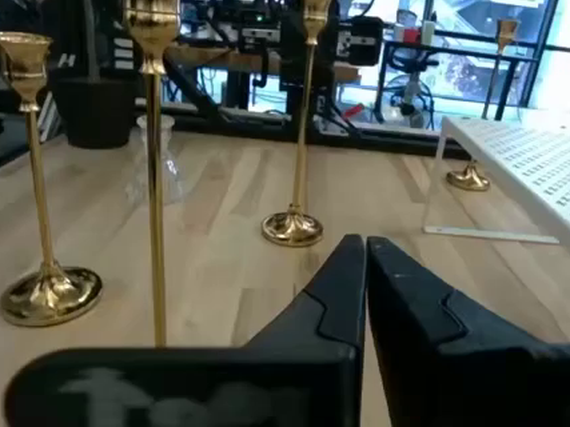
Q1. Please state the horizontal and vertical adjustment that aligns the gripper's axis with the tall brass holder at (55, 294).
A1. 0.216 m left / 0.129 m down.

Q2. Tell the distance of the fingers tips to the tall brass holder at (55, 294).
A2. 0.303 m.

